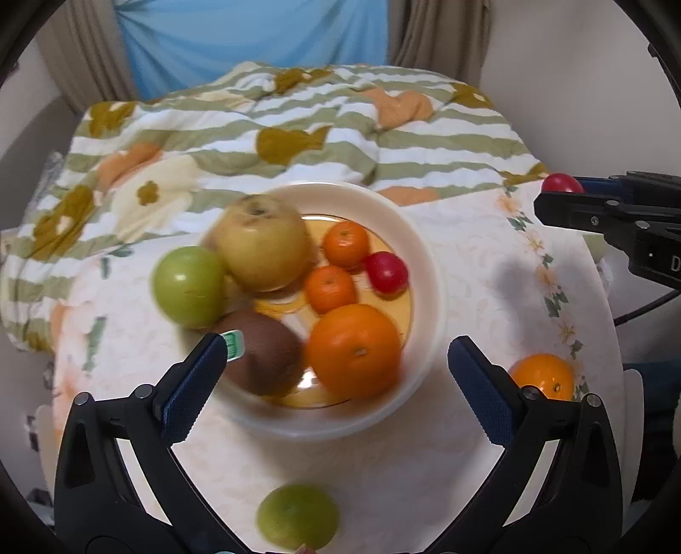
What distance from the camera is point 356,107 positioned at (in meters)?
0.59

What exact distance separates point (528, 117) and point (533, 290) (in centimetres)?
91.2

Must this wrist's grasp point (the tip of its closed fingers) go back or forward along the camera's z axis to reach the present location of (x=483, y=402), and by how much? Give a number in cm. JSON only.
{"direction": "back", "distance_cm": 5.8}

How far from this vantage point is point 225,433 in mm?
151

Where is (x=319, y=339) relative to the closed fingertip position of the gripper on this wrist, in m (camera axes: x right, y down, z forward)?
(-0.011, 0.008, 0.009)

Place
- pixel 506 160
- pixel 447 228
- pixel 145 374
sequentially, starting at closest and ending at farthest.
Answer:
1. pixel 145 374
2. pixel 447 228
3. pixel 506 160

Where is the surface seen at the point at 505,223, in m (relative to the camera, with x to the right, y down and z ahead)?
(0.180, -0.039, 0.242)

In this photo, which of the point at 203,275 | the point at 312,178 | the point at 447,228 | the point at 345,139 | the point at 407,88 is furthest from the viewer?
the point at 407,88

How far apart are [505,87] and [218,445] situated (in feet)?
4.30

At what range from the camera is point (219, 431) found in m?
0.15

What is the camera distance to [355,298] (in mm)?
180

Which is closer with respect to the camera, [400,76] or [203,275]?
[203,275]

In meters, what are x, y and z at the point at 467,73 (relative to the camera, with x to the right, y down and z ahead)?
(0.621, -0.898, 0.914)

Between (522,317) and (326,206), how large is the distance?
0.674 ft

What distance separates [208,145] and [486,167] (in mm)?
692

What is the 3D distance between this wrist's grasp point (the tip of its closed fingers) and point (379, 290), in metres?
0.07

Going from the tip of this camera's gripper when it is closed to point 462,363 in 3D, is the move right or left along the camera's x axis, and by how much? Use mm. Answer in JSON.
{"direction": "right", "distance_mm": 51}

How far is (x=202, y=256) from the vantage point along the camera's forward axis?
0.15 meters

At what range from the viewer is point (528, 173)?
1.690 ft

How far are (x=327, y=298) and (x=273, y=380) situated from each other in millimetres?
63

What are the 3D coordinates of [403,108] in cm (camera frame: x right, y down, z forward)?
(18.5, -43.4, 64.8)

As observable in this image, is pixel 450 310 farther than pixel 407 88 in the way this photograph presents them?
No

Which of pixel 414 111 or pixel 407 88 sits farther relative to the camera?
pixel 407 88

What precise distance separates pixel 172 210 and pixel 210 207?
0.12 m

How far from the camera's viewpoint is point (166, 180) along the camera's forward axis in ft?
1.70

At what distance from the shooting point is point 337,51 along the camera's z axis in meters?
1.01

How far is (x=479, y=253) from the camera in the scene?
0.22 m
